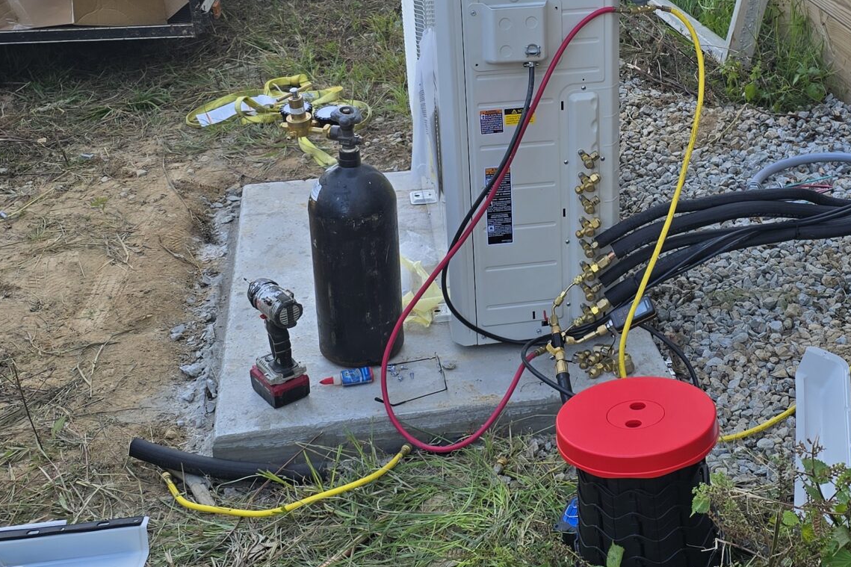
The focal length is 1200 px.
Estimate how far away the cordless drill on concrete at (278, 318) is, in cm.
305.7
